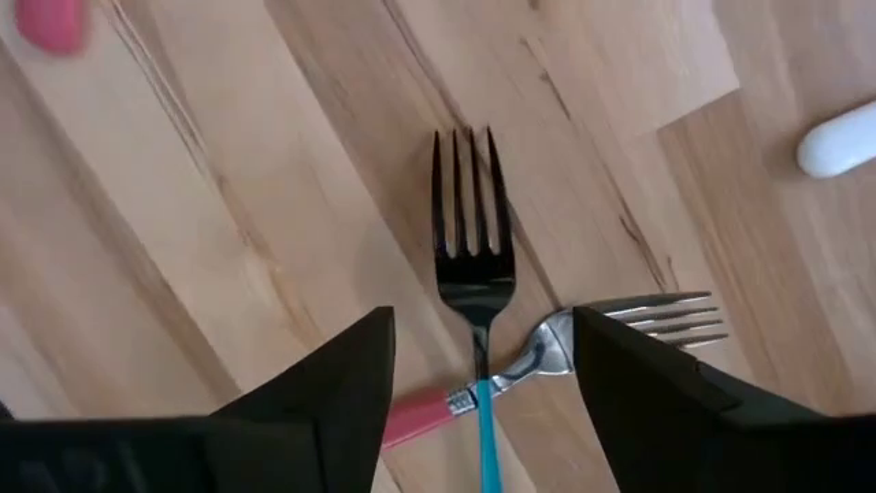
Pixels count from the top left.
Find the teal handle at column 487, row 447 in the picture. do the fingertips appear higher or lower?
The fingertips are higher in the picture.
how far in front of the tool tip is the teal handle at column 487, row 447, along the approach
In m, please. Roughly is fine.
Around 0.05 m to go.
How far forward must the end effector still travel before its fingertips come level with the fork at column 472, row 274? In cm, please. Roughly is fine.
5 cm ahead.
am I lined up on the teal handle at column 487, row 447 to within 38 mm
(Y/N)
N
